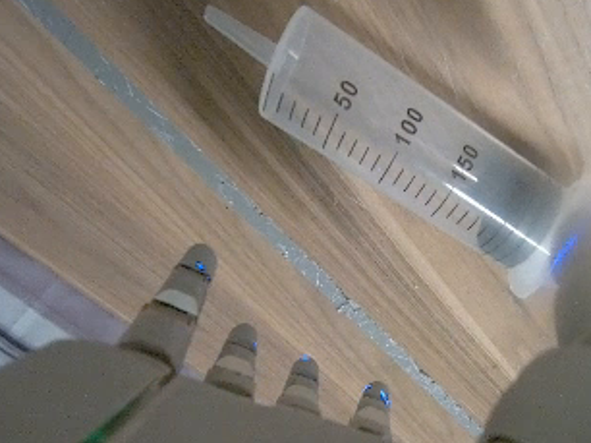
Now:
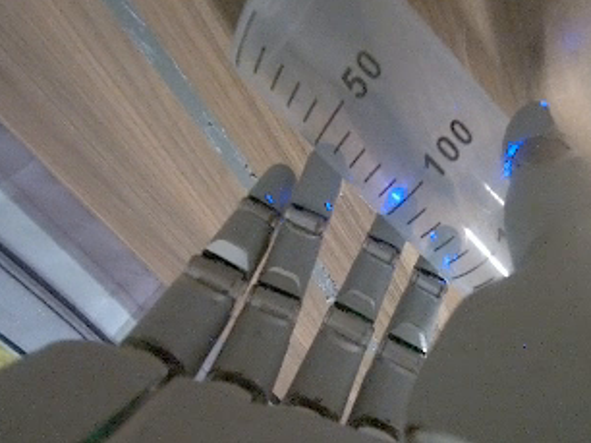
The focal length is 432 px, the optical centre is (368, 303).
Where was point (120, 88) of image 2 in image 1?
[144, 178]
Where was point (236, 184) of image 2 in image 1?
[248, 228]
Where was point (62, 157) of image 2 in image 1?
[86, 265]
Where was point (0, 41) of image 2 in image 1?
[36, 175]
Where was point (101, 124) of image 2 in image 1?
[125, 219]
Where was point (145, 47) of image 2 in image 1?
[166, 136]
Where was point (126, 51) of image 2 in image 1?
[149, 145]
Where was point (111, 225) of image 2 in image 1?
[131, 318]
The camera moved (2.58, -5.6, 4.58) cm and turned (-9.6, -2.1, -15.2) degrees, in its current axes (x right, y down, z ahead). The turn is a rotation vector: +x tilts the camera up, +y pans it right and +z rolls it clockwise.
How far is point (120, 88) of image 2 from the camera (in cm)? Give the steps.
Same point in image 1: (144, 178)
Lens distortion: small, but non-square pixels can throw off triangulation
Depth ≈ 24.4 cm
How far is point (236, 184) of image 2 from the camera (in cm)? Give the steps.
Same point in image 1: (248, 228)
Lens distortion: small, but non-square pixels can throw off triangulation
Depth ≈ 26.0 cm
